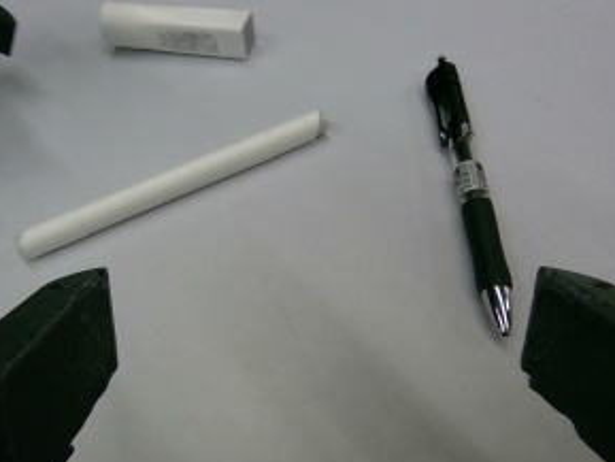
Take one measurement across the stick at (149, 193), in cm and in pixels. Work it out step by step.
True span ≈ 14.5 cm
Edge pixels: (18, 248), (326, 120)
Apparent span = √((326 − 18)² + (248 − 120)²) = 334 px
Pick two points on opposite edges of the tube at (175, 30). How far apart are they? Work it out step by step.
True span ≈ 9.0 cm
Edge pixels: (102, 26), (254, 35)
Apparent span = √((254 − 102)² + (35 − 26)²) = 152 px
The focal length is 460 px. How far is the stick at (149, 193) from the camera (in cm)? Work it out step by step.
Distance = focal length × true span / apparent span = 460 × 14.5 / 334 = 20.0 cm
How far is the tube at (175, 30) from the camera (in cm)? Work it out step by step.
Distance = focal length × true span / apparent span = 460 × 9.0 / 152 = 27.2 cm
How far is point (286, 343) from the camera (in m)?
0.165
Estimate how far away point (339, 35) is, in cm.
26.5
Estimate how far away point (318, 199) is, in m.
0.200
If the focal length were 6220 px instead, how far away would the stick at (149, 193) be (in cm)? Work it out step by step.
Distance = focal length × true span / apparent span = 6220 × 14.5 / 334 = 270.0 cm
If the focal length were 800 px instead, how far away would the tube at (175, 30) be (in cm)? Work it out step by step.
Distance = focal length × true span / apparent span = 800 × 9.0 / 152 = 47.4 cm
